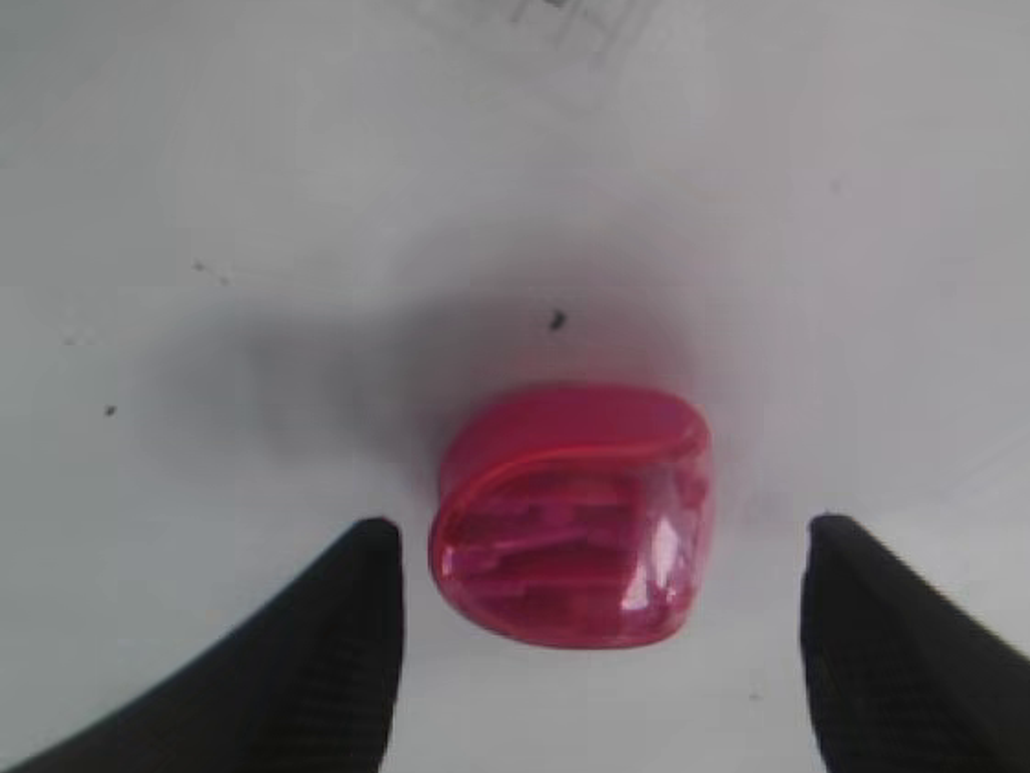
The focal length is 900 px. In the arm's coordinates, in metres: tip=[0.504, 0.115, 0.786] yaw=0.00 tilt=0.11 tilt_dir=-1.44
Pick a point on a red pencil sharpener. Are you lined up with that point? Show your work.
Red pencil sharpener: pixel (573, 529)
Spot straight below the gripper: (605, 555)
Error right in the picture ≈ -0.004 m
Error up in the picture ≈ 0.005 m
Picture right, in the arm's axes = (cos(yaw), sin(yaw)) = (cos(0.00), sin(0.00)) = (1.000, 0.000)
Picture up, in the arm's axes = (-sin(yaw), cos(yaw)) = (0.000, 1.000)
Move = error right × picture right + error up × picture up = -0.004 × (1.000, 0.000) + 0.005 × (0.000, 1.000) = (-0.004, 0.005) m
Target = tip + move = (0.504, 0.115) + (-0.004, 0.005) = (0.500, 0.120) m
Length of the move = √((-0.004)² + 0.005²) = 0.006 m
Lined up (within 0.02 m)? 0.006 < 0.02, so yes
